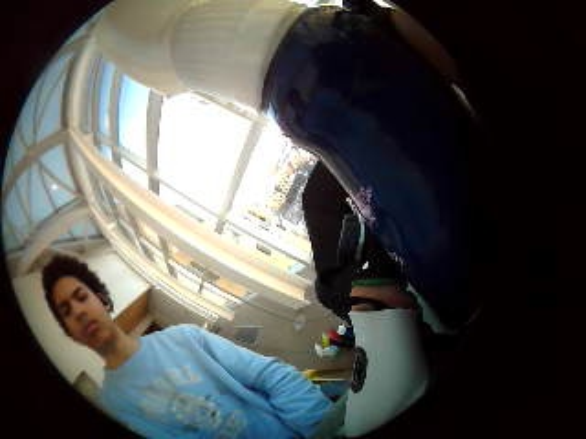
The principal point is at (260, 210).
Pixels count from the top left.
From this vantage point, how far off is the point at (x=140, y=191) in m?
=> 1.4 m.
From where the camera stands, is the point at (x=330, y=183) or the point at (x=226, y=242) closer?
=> The point at (x=330, y=183).
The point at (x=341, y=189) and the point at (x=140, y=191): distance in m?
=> 2.0 m.
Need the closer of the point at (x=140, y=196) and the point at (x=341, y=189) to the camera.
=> The point at (x=341, y=189).
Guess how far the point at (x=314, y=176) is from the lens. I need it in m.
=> 0.5 m.
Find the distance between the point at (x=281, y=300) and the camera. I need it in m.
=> 1.2 m.
